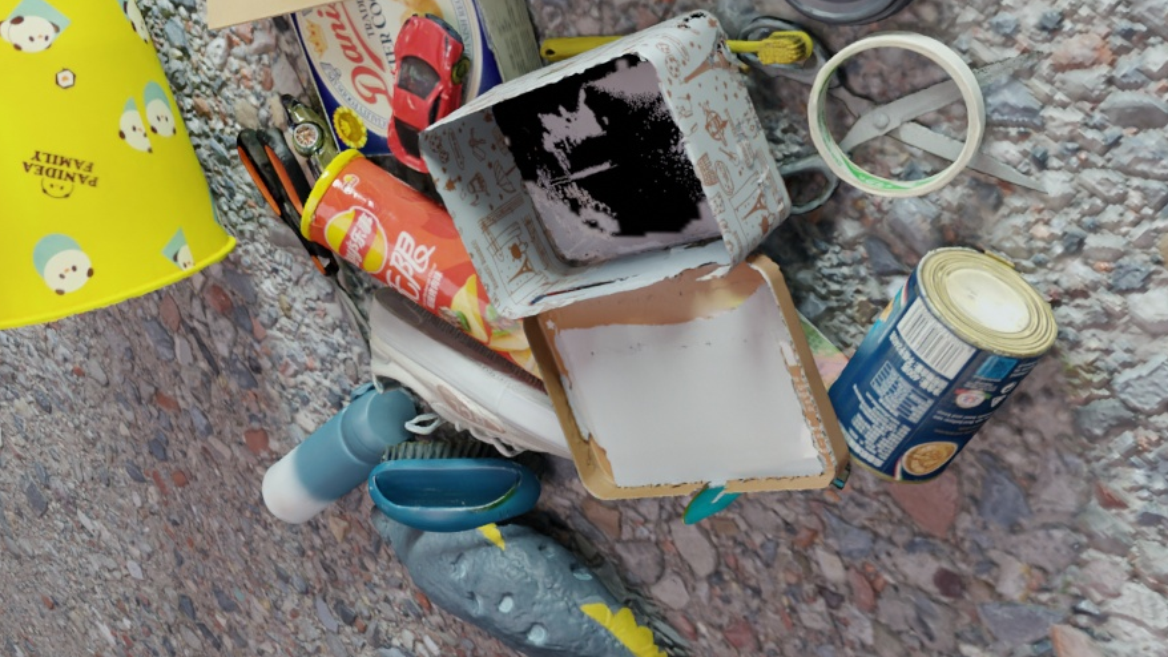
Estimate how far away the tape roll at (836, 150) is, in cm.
62.0
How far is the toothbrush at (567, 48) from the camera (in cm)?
69.2
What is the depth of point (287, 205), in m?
0.984
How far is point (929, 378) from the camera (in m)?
0.606
